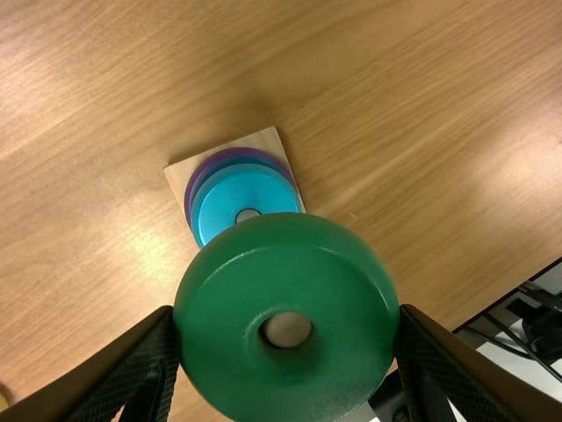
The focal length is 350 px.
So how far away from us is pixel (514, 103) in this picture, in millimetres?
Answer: 297 mm
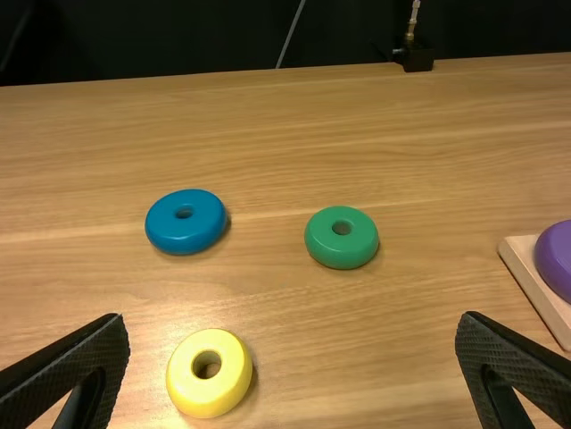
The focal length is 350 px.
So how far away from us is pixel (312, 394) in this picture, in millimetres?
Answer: 199 mm
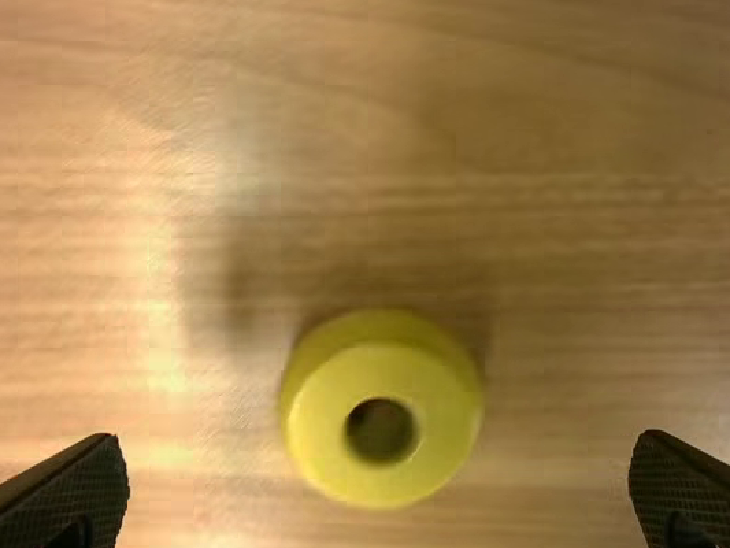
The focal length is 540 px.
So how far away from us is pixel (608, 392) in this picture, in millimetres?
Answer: 141 mm
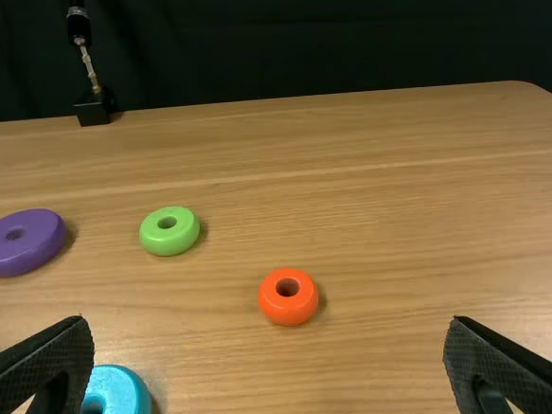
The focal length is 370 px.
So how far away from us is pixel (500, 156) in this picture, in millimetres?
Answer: 427 mm
